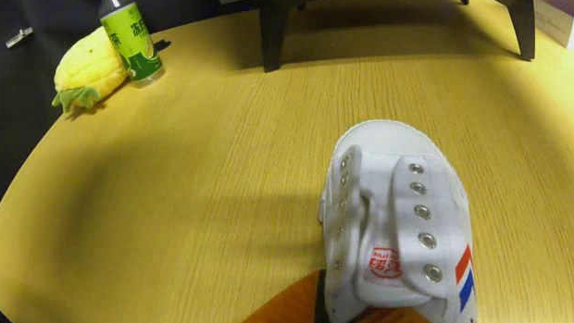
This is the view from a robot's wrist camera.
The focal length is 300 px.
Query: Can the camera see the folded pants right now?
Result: no
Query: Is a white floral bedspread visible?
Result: no
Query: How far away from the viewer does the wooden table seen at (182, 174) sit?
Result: 26.1 cm
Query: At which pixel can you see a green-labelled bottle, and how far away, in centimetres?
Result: (131, 35), 35.1 cm
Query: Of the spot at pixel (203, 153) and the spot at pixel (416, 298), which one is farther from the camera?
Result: the spot at pixel (203, 153)
